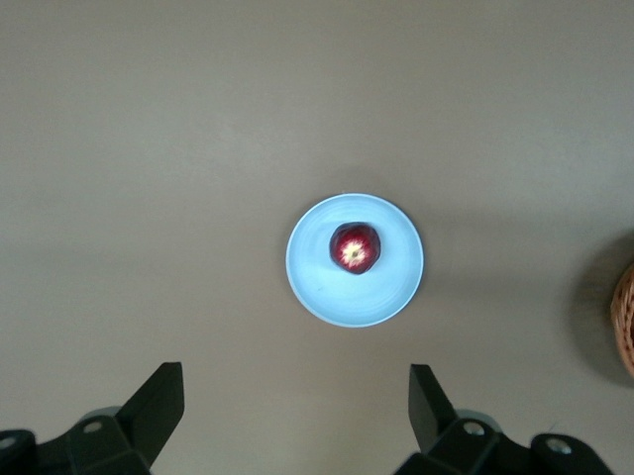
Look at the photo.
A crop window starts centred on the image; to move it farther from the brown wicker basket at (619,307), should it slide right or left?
left
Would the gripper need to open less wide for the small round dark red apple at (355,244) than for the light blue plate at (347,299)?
yes
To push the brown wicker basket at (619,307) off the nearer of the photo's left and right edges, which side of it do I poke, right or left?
left
